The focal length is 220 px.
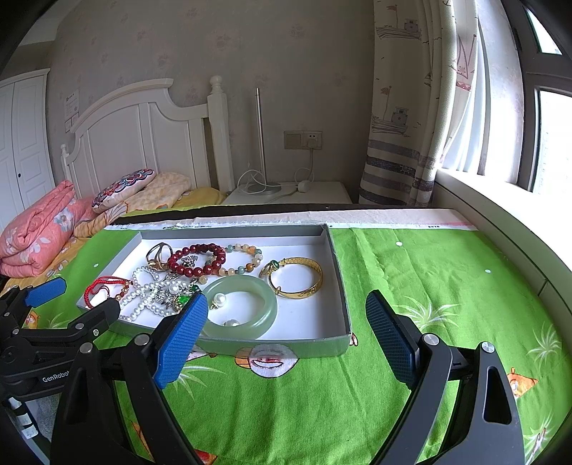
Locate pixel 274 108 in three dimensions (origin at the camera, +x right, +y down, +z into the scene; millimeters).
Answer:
(-63, -576, 870)

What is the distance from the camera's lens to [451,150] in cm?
42.0

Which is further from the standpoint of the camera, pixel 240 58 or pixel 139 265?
pixel 240 58

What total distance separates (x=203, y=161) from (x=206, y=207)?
687mm

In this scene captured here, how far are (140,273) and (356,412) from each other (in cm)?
29.4

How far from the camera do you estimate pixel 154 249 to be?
0.280m

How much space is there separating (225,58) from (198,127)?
368 mm

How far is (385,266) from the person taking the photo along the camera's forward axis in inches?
9.79

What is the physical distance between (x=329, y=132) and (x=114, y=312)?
100.2 cm

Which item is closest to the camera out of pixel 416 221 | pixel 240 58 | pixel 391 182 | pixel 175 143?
pixel 416 221

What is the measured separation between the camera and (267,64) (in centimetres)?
76.4

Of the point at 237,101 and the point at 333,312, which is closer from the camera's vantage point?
the point at 333,312

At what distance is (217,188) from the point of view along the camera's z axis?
1050 millimetres

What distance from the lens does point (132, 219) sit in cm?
41.9

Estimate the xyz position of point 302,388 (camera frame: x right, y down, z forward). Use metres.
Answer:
(0.011, 0.111, 0.134)

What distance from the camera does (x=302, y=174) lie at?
1.015 meters

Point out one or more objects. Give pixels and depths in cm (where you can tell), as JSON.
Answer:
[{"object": "tray", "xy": [234, 231], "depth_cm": 29.3}, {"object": "jade bangle", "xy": [240, 313]}]

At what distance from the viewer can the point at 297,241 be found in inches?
11.45
